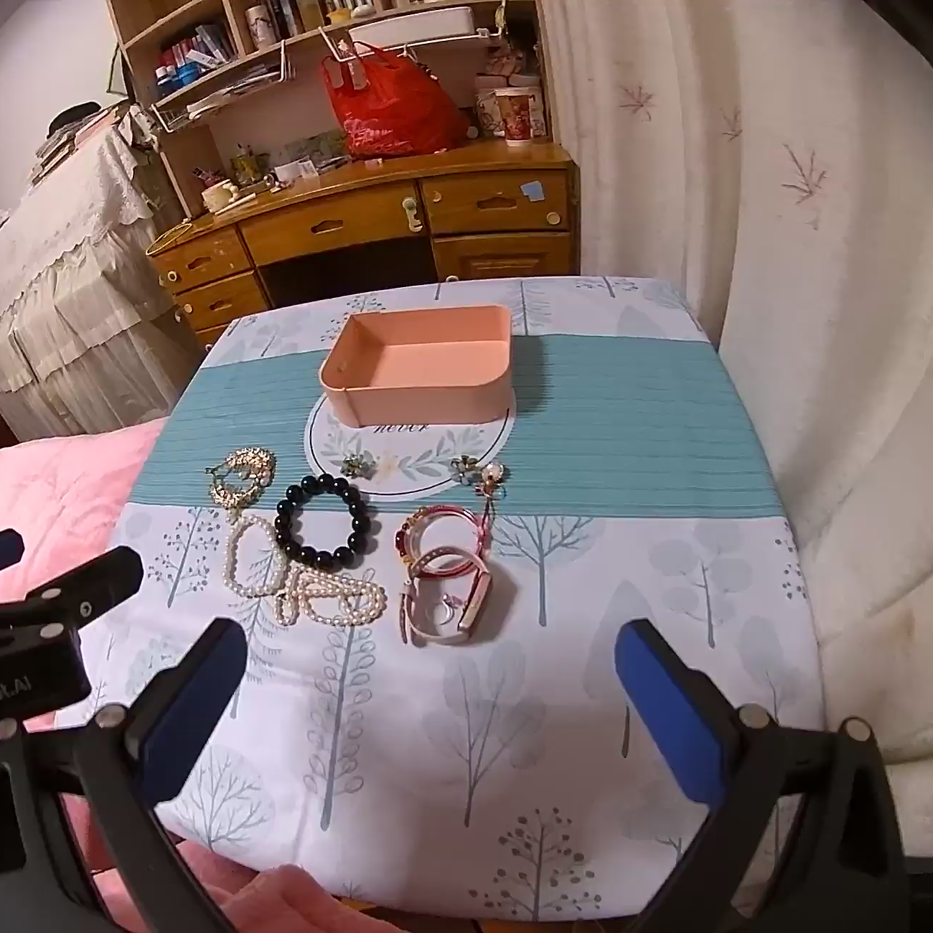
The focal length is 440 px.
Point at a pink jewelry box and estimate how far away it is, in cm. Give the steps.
Location: (435, 364)
Endpoints: (320, 369), (510, 363)
Apparent span = √((510 − 320)² + (369 − 363)²) = 190 px
Real span ≈ 18.8 cm
Distance from the camera = focal length × real span ÷ apparent span = 440 × 18.8 ÷ 190 = 43.5 cm
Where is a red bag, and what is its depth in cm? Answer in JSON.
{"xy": [383, 124], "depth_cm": 79.7}
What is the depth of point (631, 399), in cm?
37.4
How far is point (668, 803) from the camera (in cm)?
18.8
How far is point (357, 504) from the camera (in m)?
0.346
